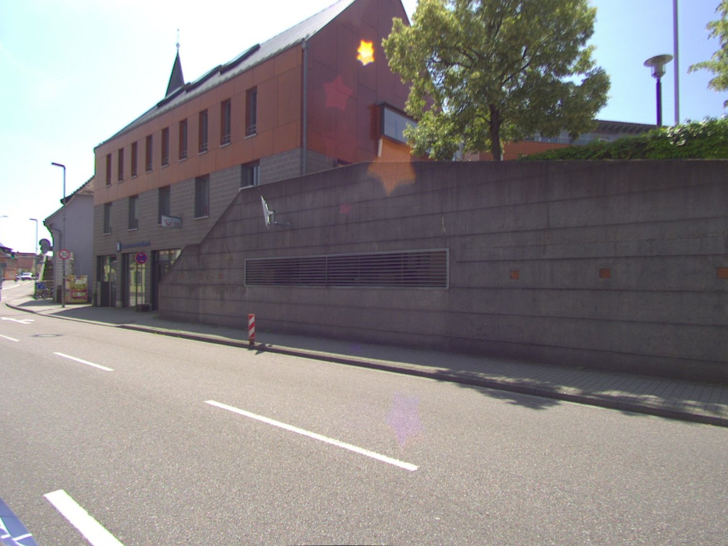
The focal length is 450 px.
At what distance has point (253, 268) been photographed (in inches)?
550

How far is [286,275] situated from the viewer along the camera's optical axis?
496 inches

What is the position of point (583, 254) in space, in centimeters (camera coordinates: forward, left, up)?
(780, -369, 31)

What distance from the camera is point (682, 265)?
6.92m

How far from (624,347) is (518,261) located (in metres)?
2.16

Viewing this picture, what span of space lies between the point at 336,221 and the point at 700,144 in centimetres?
763

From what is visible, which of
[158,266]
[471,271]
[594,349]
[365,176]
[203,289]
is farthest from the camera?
[158,266]

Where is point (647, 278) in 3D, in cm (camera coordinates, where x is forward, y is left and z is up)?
(718, -436, -8)

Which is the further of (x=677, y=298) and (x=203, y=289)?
(x=203, y=289)

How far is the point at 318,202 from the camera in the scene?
11.8 meters

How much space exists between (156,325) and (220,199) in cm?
565

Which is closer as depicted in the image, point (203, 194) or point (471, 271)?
point (471, 271)

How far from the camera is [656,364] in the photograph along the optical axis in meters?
7.10

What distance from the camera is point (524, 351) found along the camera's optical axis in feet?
27.4

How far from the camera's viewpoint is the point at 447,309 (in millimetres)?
9383

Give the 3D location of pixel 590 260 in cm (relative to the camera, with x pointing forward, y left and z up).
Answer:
(770, -376, 21)

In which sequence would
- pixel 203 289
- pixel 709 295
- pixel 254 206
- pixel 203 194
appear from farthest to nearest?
pixel 203 194
pixel 203 289
pixel 254 206
pixel 709 295

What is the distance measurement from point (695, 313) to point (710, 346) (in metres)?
0.47

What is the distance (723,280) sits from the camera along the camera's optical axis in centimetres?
660

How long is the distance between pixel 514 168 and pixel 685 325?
12.1 ft

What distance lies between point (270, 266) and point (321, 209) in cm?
258

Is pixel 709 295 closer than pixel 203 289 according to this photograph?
Yes

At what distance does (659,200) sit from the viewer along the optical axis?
711 centimetres
